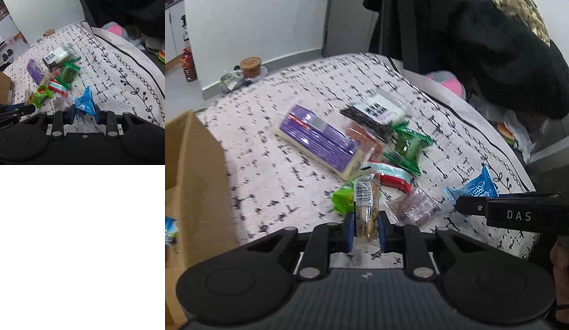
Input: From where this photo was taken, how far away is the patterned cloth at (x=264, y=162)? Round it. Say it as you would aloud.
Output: Twenty-two centimetres
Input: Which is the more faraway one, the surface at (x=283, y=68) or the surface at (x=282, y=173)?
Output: The surface at (x=283, y=68)
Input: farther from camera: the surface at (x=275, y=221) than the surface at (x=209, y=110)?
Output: No
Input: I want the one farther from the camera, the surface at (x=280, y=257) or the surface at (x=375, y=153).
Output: The surface at (x=375, y=153)
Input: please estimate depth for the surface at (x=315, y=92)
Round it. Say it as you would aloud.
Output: Twenty-nine centimetres
